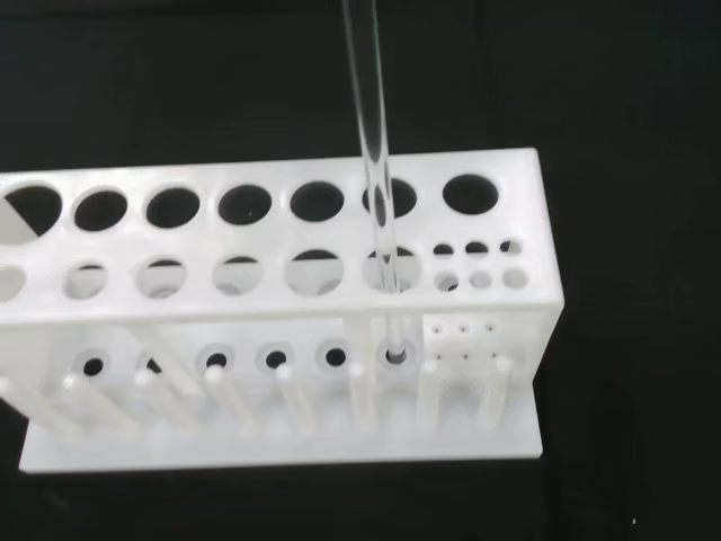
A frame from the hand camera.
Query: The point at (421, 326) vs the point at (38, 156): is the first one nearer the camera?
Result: yes
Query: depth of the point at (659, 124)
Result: The range from the camera to the point at (659, 124) is 15.5 inches.
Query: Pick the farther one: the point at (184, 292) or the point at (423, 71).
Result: In this photo, of the point at (184, 292) and the point at (423, 71), the more distant one is the point at (423, 71).
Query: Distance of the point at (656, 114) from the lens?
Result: The point at (656, 114) appears at a camera distance of 15.6 inches.
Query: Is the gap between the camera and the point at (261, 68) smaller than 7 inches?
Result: no
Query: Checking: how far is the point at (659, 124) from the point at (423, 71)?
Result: A straight line from the point at (659, 124) to the point at (423, 71) would be 5.5 inches long.
